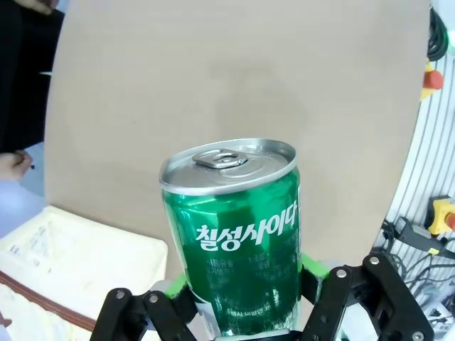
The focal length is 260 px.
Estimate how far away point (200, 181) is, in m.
0.090
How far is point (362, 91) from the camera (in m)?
0.322
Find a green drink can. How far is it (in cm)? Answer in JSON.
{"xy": [231, 192], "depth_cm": 8.4}
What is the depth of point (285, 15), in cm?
30.2
